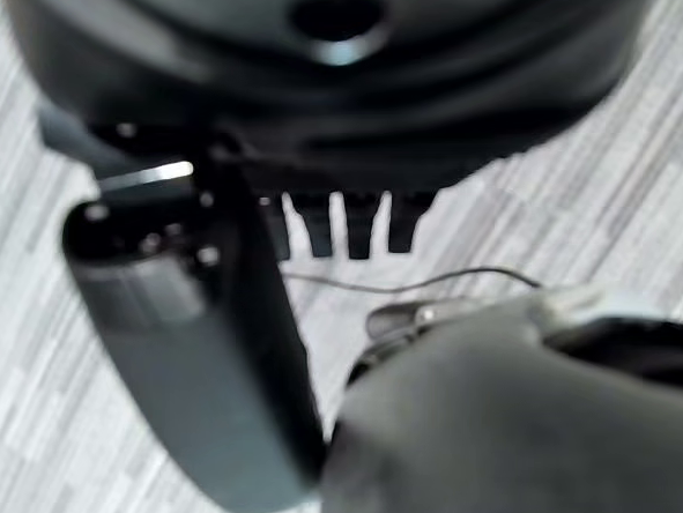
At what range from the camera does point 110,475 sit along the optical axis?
0.757 m

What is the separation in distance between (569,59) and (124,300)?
3.23 inches

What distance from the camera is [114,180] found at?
0.206 feet

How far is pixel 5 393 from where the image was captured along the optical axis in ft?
2.588

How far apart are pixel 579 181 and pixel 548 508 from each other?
76.9 centimetres

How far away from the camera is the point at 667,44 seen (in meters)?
0.633

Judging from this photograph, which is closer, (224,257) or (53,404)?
(224,257)

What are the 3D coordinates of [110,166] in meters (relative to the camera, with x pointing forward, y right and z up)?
(0.062, -0.040, 0.015)

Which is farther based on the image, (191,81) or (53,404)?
(53,404)

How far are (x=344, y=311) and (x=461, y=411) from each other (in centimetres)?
63.3

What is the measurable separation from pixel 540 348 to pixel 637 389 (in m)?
0.016

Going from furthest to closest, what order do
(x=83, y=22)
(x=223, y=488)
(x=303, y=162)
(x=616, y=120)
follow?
1. (x=616, y=120)
2. (x=223, y=488)
3. (x=303, y=162)
4. (x=83, y=22)

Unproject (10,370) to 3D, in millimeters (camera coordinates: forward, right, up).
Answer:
(785, -758, -262)

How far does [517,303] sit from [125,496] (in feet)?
3.252

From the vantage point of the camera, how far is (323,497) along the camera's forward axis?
108 mm

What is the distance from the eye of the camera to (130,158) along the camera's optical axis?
6.1cm

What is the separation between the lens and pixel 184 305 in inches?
2.61

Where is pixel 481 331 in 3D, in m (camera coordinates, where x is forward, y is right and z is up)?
(0.097, 0.039, -0.021)

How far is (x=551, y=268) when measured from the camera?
2.219ft

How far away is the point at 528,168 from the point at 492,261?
0.627 ft

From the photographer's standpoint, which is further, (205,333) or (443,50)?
(205,333)

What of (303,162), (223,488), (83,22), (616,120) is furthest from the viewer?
(616,120)

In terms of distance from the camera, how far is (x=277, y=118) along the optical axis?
0.182ft
